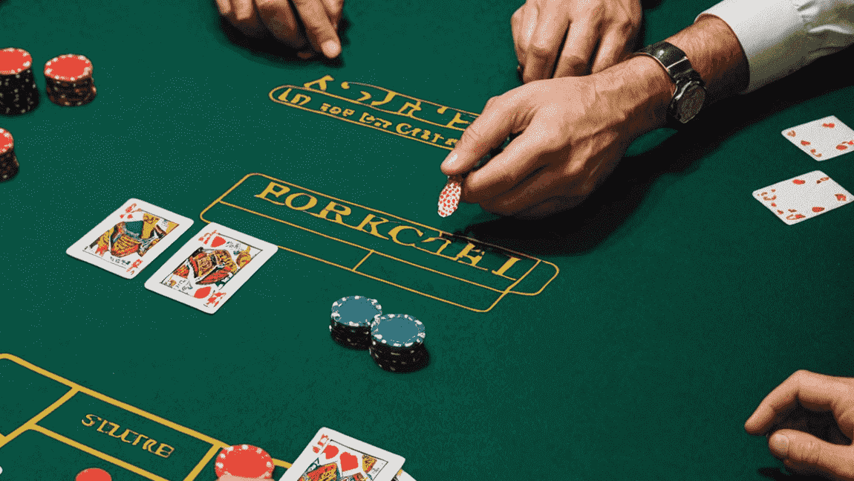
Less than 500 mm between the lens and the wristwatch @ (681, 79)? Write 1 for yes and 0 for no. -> 0
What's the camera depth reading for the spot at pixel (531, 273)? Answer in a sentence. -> From the viewpoint of this photo, the spot at pixel (531, 273) is 1125 mm away.
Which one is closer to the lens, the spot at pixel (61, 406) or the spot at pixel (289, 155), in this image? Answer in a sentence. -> For the spot at pixel (61, 406) versus the spot at pixel (289, 155), closer to the camera is the spot at pixel (61, 406).
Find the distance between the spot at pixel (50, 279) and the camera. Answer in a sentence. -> Along the camera's viewing axis, the spot at pixel (50, 279) is 1110 mm out.
